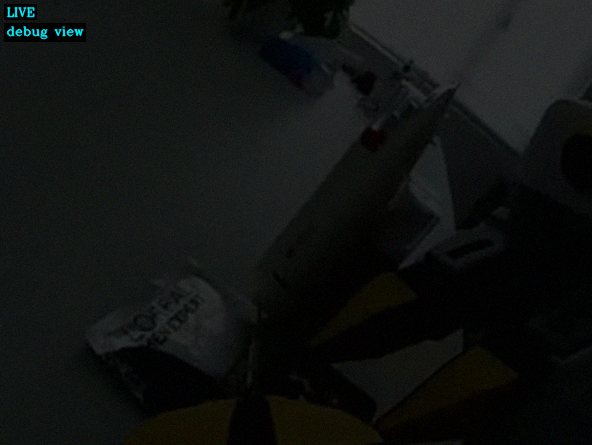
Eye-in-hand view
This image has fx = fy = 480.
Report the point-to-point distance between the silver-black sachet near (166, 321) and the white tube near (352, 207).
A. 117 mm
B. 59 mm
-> A
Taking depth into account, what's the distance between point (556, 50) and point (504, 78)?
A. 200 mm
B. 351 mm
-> B
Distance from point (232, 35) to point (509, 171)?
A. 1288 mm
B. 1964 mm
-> B
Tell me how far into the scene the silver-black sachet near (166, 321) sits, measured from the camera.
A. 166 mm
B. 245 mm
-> B
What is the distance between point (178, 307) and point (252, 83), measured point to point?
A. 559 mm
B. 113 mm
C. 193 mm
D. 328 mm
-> A
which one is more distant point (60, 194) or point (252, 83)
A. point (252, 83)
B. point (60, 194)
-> A
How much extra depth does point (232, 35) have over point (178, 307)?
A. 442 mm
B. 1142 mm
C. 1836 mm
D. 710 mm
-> D
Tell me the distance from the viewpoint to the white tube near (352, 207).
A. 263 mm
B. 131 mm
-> A
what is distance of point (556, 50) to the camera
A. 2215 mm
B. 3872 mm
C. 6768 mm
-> A
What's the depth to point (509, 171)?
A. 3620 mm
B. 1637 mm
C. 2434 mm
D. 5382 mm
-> C
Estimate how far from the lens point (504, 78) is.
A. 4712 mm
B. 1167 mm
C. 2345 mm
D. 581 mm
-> C
